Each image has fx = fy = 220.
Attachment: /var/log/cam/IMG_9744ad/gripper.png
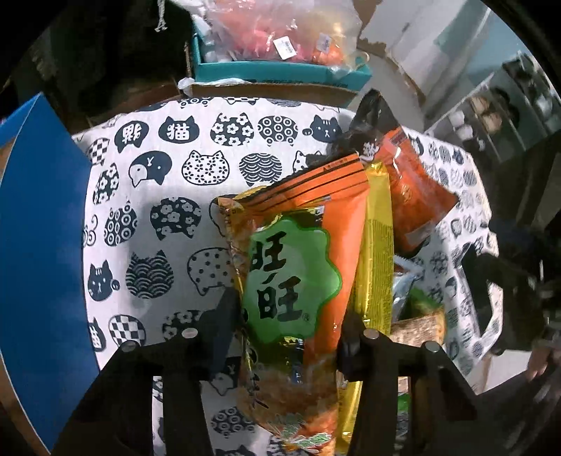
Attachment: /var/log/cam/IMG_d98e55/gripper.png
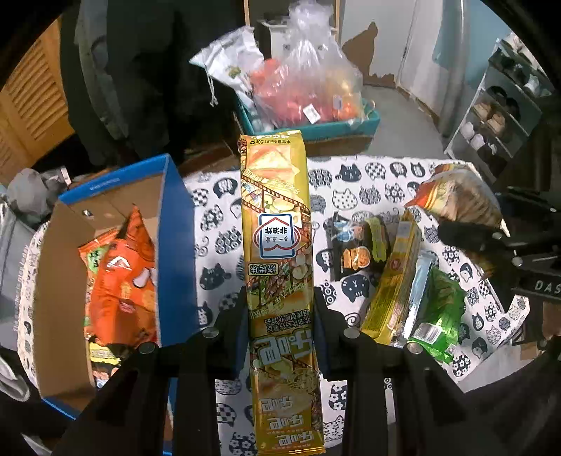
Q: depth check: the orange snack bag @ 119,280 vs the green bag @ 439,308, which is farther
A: The green bag, it's more distant.
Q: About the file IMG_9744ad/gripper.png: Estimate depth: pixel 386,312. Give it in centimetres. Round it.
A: Roughly 12cm.
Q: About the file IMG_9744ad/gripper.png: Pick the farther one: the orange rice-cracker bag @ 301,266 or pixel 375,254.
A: Farther: pixel 375,254
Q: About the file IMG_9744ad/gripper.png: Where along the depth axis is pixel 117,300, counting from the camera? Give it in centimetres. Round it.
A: About 13cm.
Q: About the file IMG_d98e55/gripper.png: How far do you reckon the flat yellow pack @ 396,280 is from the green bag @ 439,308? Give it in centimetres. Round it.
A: They're about 8cm apart.
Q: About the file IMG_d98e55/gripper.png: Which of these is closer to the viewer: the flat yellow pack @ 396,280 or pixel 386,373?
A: That would be pixel 386,373.
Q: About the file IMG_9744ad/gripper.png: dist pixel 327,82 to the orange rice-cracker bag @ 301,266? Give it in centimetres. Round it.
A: Around 40cm.
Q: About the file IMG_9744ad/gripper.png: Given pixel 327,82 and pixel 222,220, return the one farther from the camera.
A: It's pixel 327,82.
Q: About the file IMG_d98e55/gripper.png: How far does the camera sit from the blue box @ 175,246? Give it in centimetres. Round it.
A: Close to 21cm.
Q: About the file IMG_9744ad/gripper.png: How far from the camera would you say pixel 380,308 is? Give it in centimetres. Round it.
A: I'd estimate 12cm.
